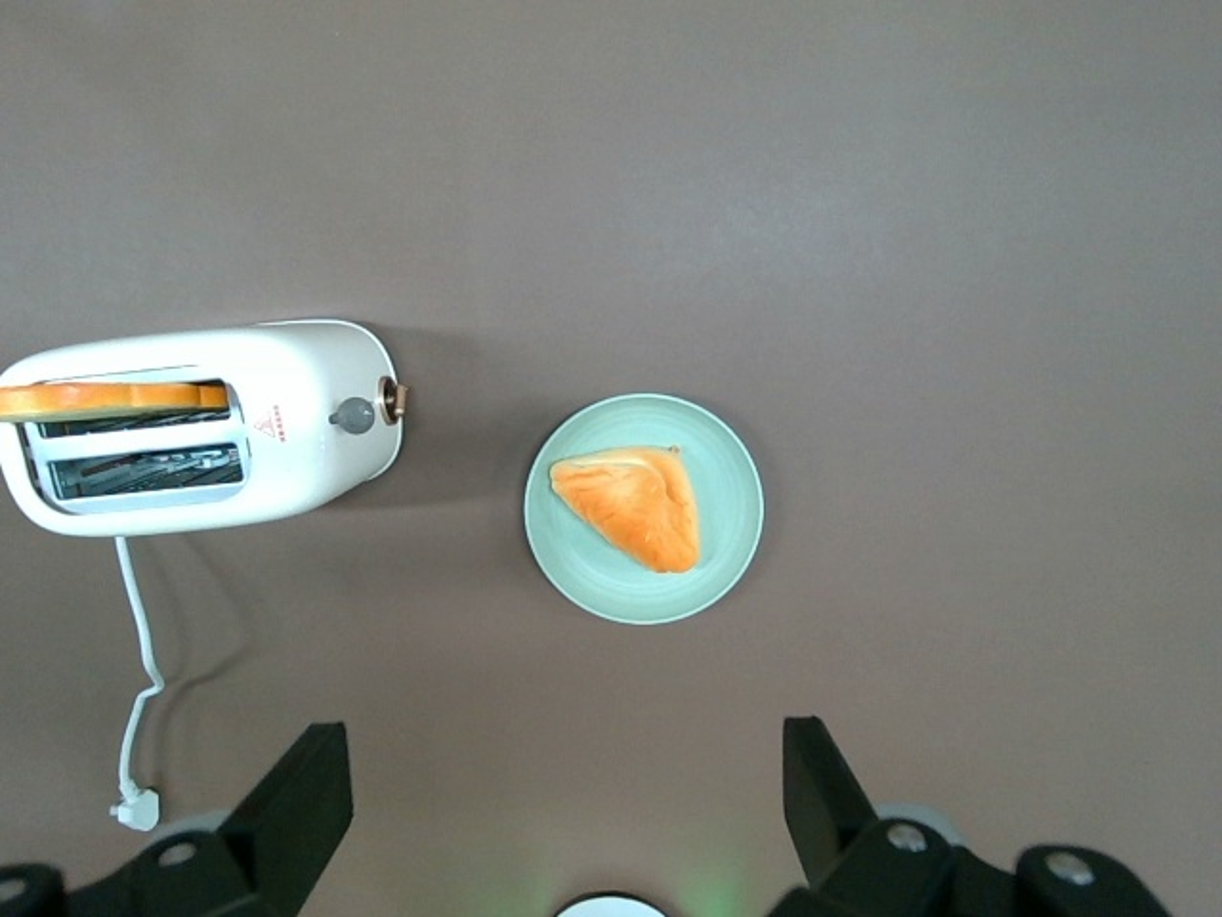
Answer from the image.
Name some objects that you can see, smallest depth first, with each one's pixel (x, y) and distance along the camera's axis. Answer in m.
bread slice: [48, 402]; 0.400 m
white toaster: [314, 411]; 0.473 m
triangular bread pastry: [642, 501]; 0.603 m
light green plate: [569, 553]; 0.643 m

